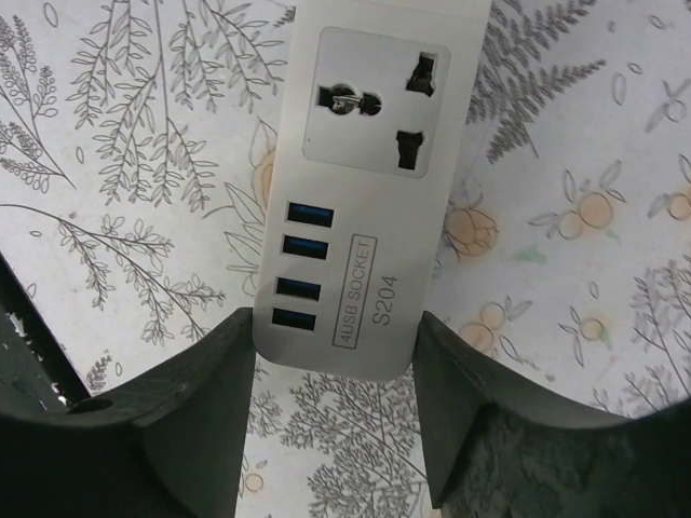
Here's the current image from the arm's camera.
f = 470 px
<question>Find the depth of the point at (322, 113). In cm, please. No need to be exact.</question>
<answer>Looking through the camera, the point at (322, 113) is about 12 cm away.</answer>
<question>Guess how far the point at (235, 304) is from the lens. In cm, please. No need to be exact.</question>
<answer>The distance between the lens and the point at (235, 304) is 17 cm.</answer>
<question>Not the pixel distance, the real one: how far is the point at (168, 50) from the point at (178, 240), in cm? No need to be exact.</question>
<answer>The Euclidean distance from the point at (168, 50) to the point at (178, 240) measures 7 cm.</answer>
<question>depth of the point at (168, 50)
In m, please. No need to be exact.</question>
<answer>The distance from the camera to the point at (168, 50) is 0.16 m.</answer>
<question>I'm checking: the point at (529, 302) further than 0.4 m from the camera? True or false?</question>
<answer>false</answer>
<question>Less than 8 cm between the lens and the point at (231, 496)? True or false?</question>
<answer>false</answer>
